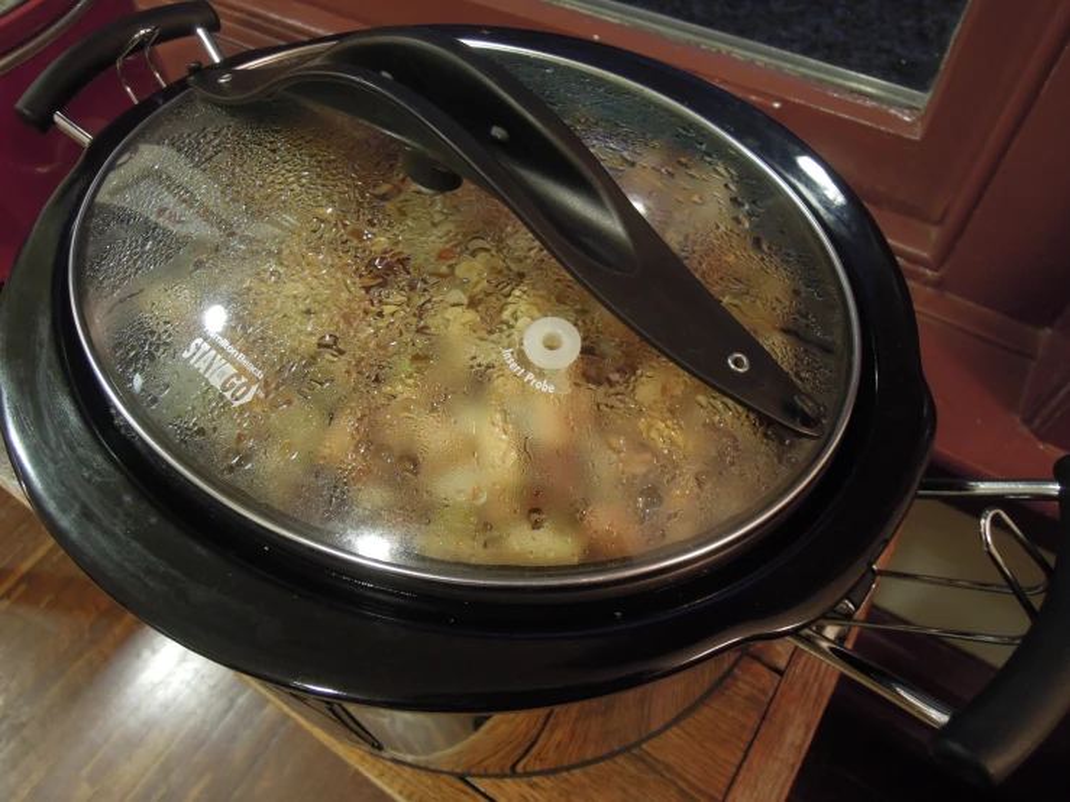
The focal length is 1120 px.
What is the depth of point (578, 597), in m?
0.386
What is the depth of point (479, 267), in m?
0.424
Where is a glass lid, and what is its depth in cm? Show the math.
Position in the image: (449, 340)
Edges: (73, 283), (849, 398)
Apparent size = √((849 - 73)² + (398 - 283)²) = 784 px
Real size ≈ 29.0 cm
Distance from the camera = focal length × real size / apparent size = 1120 × 29.0 / 784 = 41.4 cm
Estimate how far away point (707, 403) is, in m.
0.409
